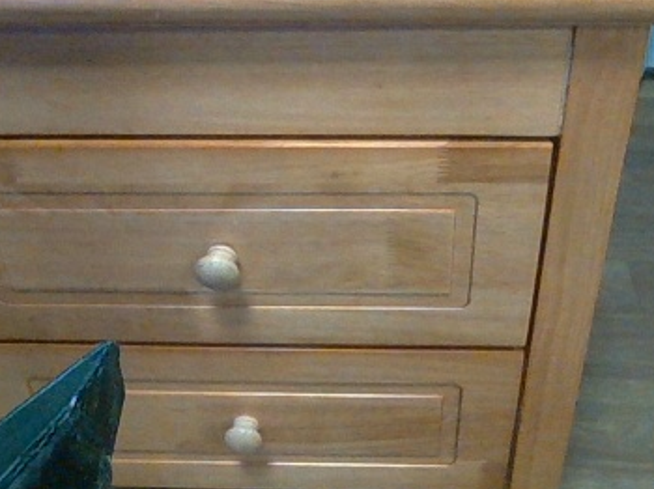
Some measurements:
the round knob located at column 217, row 267 depth (from camera) (inches) = 17
true distance the spot at column 576, row 469 to the spot at column 141, row 230 (inches) = 19
the spot at column 561, row 23 or the spot at column 70, row 120 in front = spot at column 561, row 23
the spot at column 653, row 405 to the round knob located at column 217, row 267 dist (inches) = 21
measured depth of the spot at column 169, row 159 (inches) = 16
camera range to the spot at column 653, row 405 (inches) = 30
